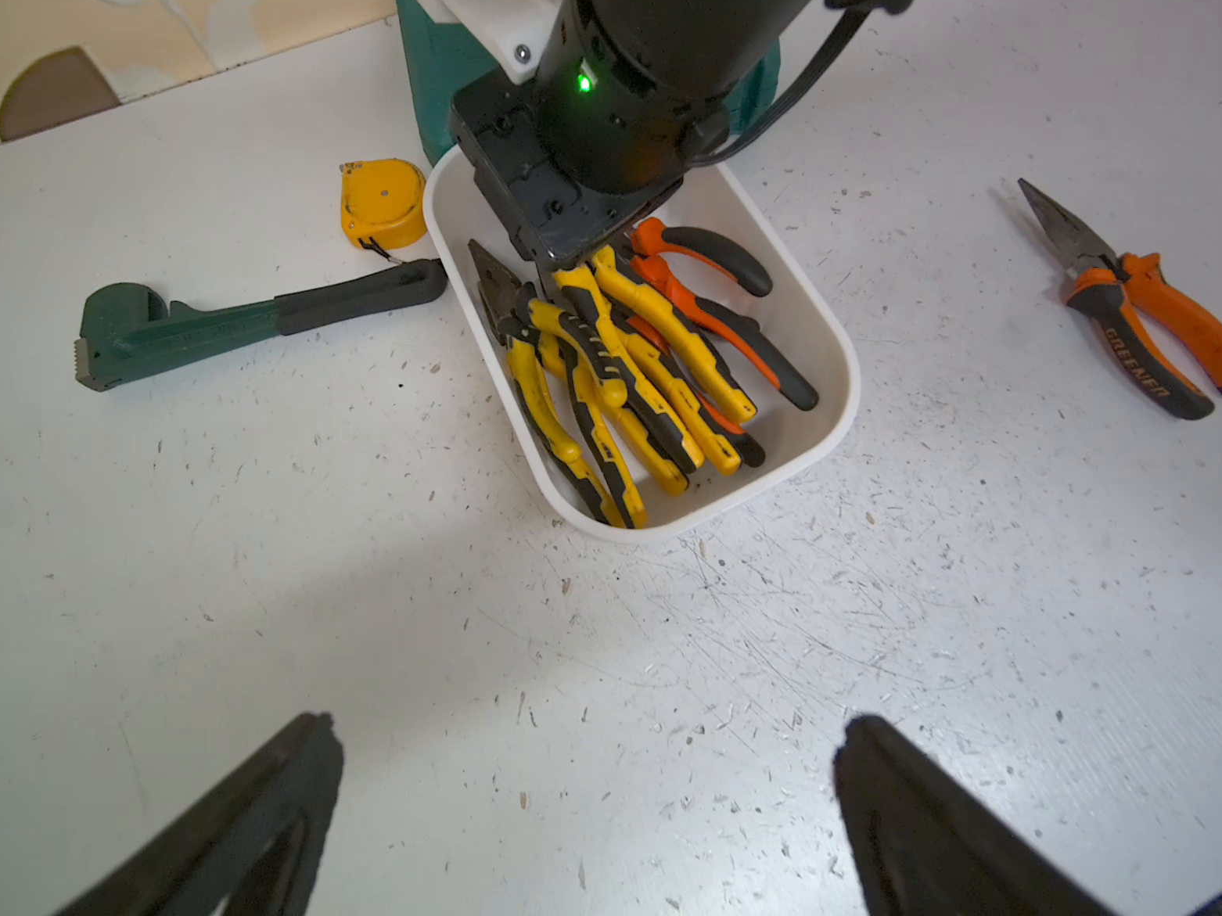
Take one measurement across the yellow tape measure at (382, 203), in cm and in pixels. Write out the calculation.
Physical size ≈ 6.2 cm
Opposite edges: (381, 160), (384, 254)
Size in pixels = √((384 - 381)² + (254 - 160)²) = 94 px
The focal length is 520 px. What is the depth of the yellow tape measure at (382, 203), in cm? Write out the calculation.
Depth = focal length · physical size / size in pixels = 520 · 6.2 / 94 = 34.3 cm
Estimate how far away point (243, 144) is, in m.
0.40
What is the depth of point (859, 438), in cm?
30.2
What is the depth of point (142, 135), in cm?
40.6
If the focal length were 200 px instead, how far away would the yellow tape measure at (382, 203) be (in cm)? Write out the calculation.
Depth = focal length · physical size / size in pixels = 200 · 6.2 / 94 = 13.2 cm
